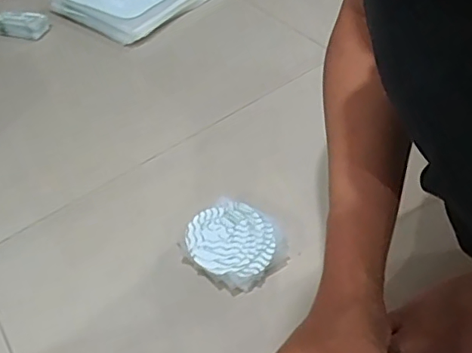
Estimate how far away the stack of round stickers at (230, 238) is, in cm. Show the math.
Opposite edges: (184, 238), (276, 238)
Actual span ≈ 10.2 cm
Span in pixels = 276 - 184 = 92 px
Focal length ≈ 510 px
Distance = focal length * actual span / span in pixels = 510 * 10.2 / 92 = 56.5 cm
